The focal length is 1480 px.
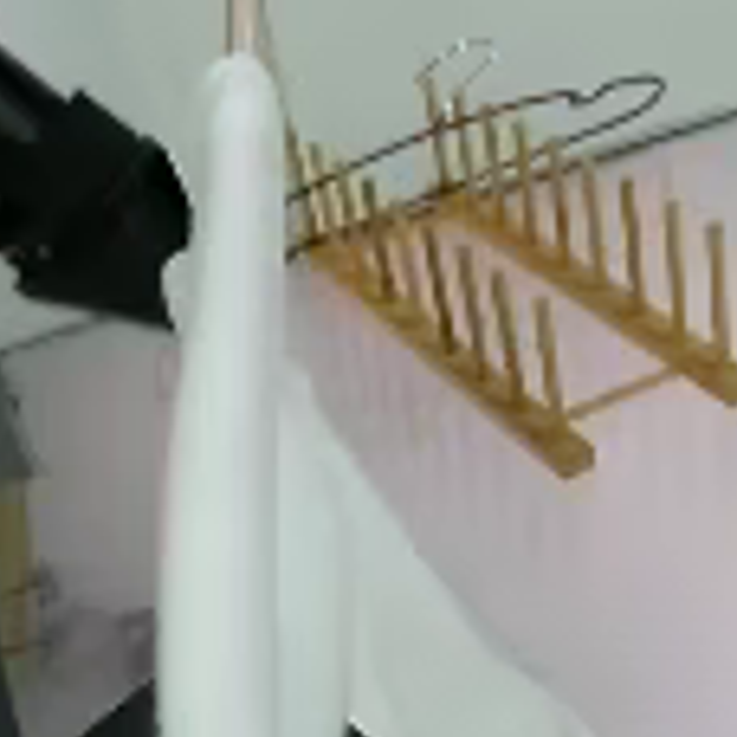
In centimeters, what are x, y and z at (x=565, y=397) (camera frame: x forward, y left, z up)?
(91.9, -11.8, -1.9)

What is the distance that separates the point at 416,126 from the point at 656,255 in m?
0.236

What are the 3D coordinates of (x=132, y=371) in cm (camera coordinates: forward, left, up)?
(103.3, 16.5, -0.2)

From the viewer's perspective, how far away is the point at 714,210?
1.109 meters

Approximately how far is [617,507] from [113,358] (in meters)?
0.411

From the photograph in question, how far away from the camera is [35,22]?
1045mm

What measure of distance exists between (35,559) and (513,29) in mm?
576

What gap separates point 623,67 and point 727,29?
0.275 ft

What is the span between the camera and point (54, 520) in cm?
87.8

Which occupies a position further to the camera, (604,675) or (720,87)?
(720,87)

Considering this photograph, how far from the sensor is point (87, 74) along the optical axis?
107.0 cm

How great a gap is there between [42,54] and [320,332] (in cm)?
27.7

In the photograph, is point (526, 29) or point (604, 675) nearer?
point (604, 675)

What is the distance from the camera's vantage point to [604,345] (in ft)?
3.161

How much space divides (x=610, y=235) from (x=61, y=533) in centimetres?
46.1

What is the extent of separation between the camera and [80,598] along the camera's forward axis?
0.802 m

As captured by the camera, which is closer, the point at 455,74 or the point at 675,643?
the point at 675,643

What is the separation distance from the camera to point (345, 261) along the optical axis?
110.9 cm

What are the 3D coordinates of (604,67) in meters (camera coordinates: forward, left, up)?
(1.209, -0.180, 0.231)

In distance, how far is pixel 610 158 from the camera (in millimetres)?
1224

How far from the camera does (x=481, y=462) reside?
866 millimetres
